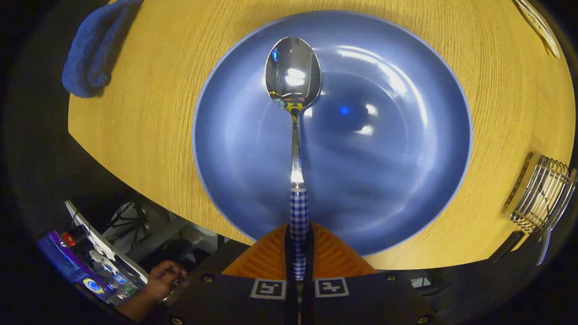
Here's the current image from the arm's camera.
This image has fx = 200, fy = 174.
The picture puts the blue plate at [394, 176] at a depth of 14.3 cm.
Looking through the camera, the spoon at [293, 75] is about 12.6 cm away.
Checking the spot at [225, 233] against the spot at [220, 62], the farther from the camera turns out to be the spot at [225, 233].
